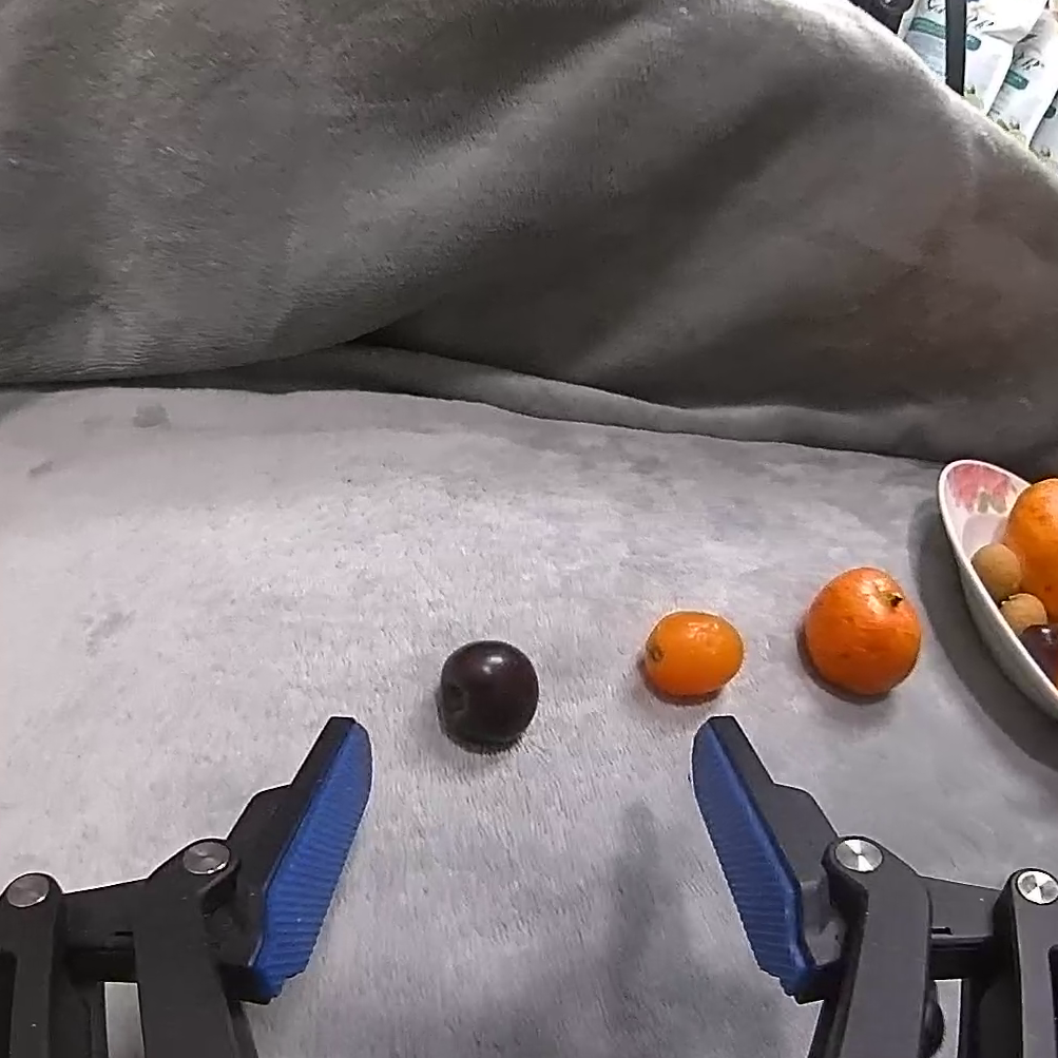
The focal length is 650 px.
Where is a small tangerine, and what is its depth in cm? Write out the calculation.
Pixel: (691, 654)
Edge pixels: (685, 704), (701, 610)
Apparent span = √((701 - 685)² + (704 - 610)²) = 95 px
Actual span ≈ 2.6 cm
Distance = focal length × actual span / apparent span = 650 × 2.6 / 95 = 17.8 cm
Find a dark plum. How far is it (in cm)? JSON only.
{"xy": [488, 691], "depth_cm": 14.6}
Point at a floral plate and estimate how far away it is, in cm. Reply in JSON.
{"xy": [968, 504], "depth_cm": 26.7}
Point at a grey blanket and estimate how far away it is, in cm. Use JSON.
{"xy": [441, 177], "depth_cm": 18.1}
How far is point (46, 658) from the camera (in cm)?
13.3
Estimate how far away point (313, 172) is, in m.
0.175
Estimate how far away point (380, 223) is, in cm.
18.7
